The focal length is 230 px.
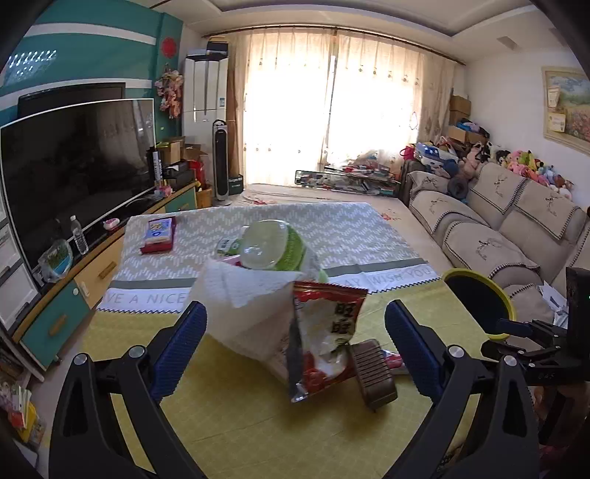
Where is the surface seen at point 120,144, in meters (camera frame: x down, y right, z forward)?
(-0.774, -1.364, 1.278)

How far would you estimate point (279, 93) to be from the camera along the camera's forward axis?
7.967 feet

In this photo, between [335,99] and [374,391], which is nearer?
[374,391]

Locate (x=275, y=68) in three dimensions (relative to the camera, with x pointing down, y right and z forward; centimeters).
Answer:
(-220.6, -22.6, 223.6)

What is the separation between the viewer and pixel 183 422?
150mm

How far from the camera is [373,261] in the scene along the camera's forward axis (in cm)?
41.2

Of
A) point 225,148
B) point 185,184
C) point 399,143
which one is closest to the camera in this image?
point 185,184

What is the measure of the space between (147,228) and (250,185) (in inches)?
94.53

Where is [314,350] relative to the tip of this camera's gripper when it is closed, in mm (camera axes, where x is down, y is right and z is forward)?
(57, 19, 48)

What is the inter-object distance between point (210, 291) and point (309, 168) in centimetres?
288.5

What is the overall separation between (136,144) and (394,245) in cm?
204.1

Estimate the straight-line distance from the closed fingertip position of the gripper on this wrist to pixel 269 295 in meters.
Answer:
0.058

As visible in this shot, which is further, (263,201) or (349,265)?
(263,201)

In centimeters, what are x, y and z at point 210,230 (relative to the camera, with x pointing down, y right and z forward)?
(-2.6, -18.0, 46.9)

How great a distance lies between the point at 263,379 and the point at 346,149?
2934mm

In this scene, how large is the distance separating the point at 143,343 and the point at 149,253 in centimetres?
21.7

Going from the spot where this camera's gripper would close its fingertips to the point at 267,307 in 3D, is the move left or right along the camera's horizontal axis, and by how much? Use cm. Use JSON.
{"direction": "left", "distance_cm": 2.1}

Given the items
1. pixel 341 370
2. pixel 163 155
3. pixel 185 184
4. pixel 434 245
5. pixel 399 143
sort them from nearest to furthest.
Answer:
pixel 341 370
pixel 434 245
pixel 163 155
pixel 185 184
pixel 399 143

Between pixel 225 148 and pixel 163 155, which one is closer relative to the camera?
pixel 163 155

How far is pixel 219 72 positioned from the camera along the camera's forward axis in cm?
196.0

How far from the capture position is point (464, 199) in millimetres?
1833

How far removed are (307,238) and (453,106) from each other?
10.427 ft

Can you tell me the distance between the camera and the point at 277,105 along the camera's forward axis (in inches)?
99.01

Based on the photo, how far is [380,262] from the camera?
411mm

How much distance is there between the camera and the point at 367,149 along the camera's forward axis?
2668mm

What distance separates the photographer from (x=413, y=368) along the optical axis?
7.1cm

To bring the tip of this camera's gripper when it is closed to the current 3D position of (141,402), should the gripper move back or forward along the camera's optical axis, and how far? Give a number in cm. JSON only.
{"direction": "back", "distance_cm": 9.0}
